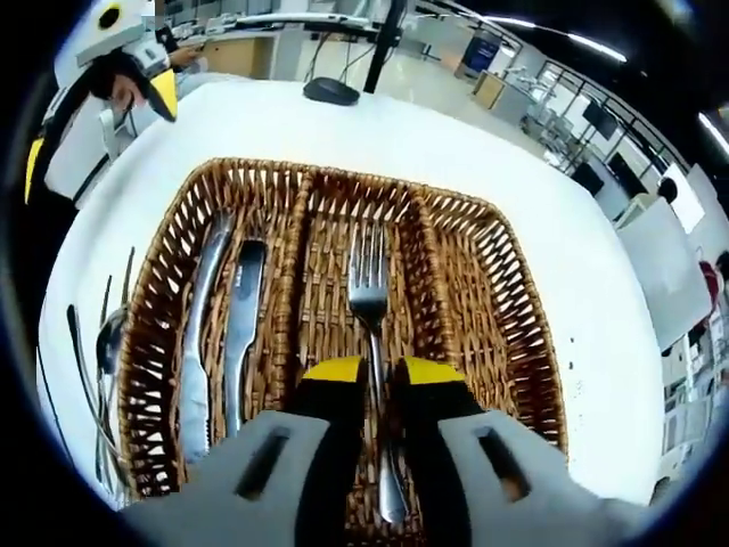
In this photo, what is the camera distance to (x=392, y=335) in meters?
0.15

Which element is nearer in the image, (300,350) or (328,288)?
(300,350)

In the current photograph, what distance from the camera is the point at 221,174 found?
14.3 cm

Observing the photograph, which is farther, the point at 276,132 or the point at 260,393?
the point at 276,132

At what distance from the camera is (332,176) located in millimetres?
160

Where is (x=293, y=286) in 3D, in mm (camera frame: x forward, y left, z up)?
(113, 41, -16)

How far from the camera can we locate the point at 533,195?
0.35 metres

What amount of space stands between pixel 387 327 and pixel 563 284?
0.833 ft

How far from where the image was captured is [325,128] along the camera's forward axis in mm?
287

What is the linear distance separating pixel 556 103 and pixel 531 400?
18.649 feet

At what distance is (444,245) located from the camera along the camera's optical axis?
0.680 ft

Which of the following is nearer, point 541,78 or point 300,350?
point 300,350

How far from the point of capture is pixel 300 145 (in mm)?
253

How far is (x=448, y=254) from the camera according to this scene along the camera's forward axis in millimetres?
203

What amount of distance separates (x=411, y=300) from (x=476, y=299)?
0.201ft

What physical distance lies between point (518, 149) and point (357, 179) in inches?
20.05

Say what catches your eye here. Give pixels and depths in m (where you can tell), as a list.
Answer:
- fork (369, 298): 0.137 m
- wicker tray (515, 342): 0.157 m
- loose cutlery (100, 376)

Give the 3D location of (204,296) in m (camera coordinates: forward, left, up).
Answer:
(0.128, 0.114, -0.028)
